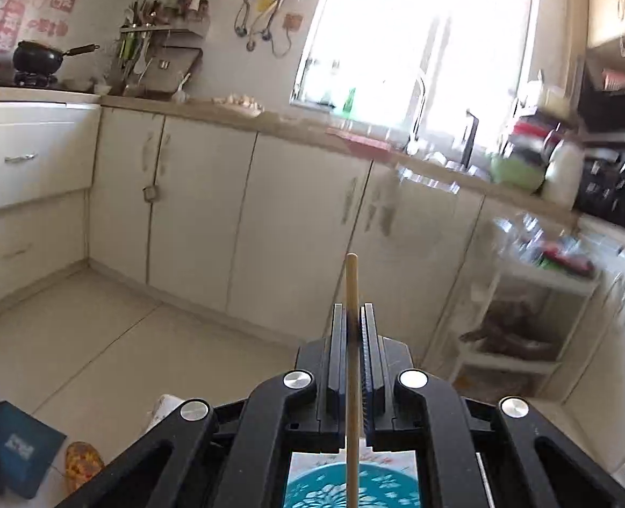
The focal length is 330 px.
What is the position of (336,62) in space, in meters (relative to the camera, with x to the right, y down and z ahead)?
(0.096, -0.897, 1.364)

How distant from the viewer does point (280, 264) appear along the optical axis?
108.3cm

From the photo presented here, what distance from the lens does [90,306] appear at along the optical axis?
1.076 meters

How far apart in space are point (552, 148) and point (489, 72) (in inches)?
23.38

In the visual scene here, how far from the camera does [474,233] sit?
0.937 metres

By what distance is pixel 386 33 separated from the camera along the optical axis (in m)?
1.277

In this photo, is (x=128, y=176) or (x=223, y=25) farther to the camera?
(x=223, y=25)

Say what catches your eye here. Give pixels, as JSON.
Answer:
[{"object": "wooden chopstick", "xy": [350, 397]}]

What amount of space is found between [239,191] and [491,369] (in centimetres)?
97.4

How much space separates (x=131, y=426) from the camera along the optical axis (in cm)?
70.0

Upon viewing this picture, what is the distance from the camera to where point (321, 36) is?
133.2 centimetres

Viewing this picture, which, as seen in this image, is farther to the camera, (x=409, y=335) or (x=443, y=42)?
(x=443, y=42)

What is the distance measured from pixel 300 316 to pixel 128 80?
142.7 cm

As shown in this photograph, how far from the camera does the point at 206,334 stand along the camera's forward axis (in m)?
1.164

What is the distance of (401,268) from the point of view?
1.012m

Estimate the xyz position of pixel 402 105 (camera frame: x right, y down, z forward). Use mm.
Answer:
(409, -685, 1375)

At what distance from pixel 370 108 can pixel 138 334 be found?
53.48 inches

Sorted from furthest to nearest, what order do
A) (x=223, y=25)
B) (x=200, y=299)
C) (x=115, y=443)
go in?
1. (x=223, y=25)
2. (x=200, y=299)
3. (x=115, y=443)
